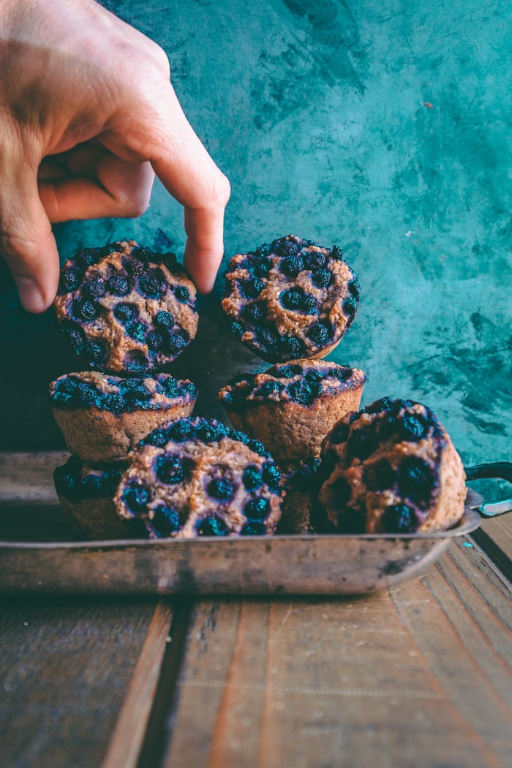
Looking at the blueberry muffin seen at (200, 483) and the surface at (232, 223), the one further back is the surface at (232, 223).
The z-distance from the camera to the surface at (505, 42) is 39.1 centimeters.
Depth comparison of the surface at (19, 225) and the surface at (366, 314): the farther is the surface at (366, 314).
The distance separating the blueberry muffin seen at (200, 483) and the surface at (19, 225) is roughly 15.1 centimeters.
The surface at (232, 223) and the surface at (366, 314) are 10.2 centimeters apart.
